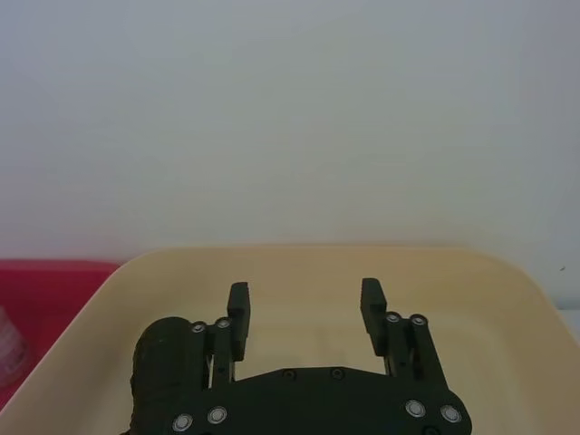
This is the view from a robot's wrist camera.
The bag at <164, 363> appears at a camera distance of 27.3 cm.
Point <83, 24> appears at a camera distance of 24.1 cm.
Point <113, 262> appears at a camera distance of 37.4 cm.
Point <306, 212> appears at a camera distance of 31.4 cm.
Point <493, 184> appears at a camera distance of 27.0 cm.
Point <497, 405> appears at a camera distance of 27.4 cm.
